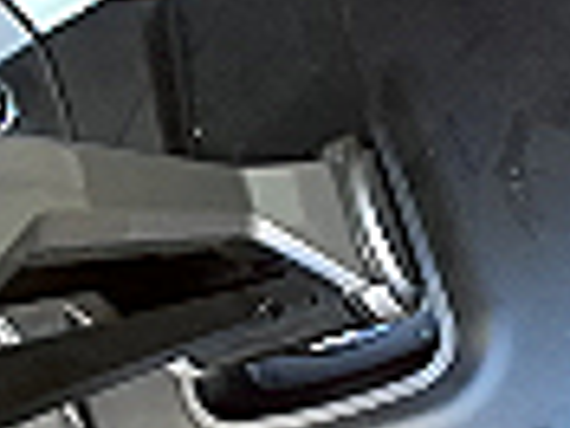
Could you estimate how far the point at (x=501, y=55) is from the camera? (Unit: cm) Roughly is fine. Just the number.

39

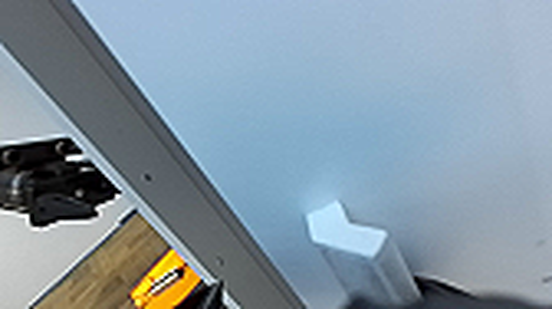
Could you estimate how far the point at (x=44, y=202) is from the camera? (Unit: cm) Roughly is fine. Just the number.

29

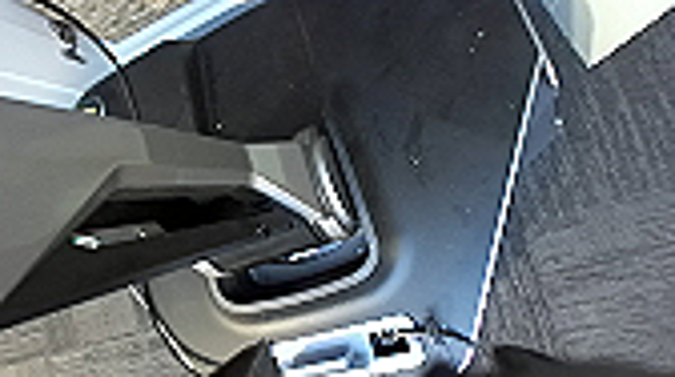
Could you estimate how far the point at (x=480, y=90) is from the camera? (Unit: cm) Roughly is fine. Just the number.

38

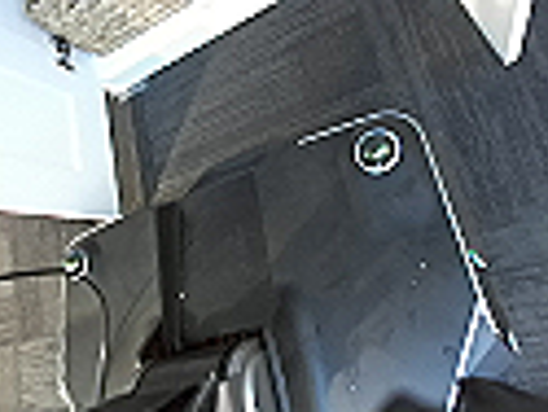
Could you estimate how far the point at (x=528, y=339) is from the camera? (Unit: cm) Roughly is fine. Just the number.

60

